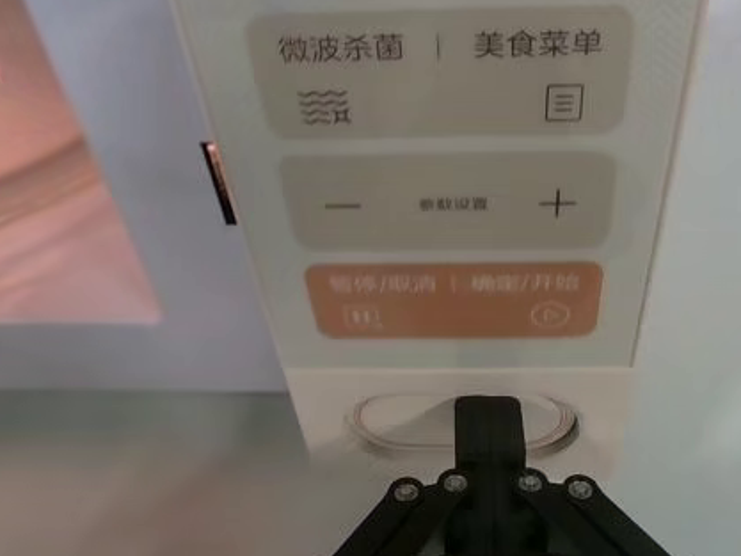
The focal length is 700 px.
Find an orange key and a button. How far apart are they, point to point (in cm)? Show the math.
Orange key: pixel (454, 299), depth ≈ 14.2 cm
Button: pixel (402, 421), depth ≈ 17.2 cm
Difference in the image plane ≈ 3.8 cm
Depth difference = 17.2 - 14.2 = 3.0 cm
Distance = √(difference in the image plane² + depth difference²) = √(3.8² + 3.0²) = 4.8 cm
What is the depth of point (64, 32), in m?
0.11
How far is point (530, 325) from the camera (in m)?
0.15
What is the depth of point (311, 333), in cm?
15.1
